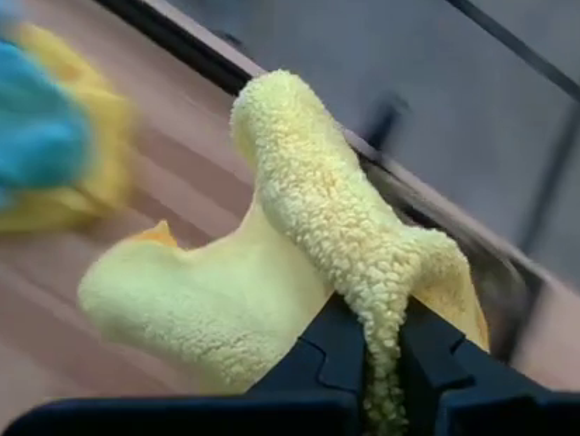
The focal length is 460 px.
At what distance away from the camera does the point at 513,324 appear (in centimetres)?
42.8

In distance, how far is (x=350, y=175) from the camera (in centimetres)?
10.8

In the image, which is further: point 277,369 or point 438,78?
point 438,78

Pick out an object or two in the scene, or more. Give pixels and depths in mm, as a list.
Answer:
- yellow cloth (337, 252): 94 mm

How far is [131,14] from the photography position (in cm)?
43.7

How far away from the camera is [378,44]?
5.047 ft

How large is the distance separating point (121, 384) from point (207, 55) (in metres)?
0.298

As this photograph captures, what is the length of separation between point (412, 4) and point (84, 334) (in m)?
1.636

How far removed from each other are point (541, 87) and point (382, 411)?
6.243ft

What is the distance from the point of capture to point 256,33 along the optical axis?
1456mm

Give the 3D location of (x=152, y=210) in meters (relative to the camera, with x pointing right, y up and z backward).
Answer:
(-0.117, 0.006, -0.403)

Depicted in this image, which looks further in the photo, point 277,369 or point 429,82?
point 429,82

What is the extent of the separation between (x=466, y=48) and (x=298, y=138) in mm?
1747

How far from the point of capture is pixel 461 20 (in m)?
1.654

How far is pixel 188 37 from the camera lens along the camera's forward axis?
43.9 centimetres

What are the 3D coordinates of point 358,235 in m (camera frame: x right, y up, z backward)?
(0.015, -0.004, -0.095)

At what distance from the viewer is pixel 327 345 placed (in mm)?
71

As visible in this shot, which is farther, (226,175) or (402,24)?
(402,24)
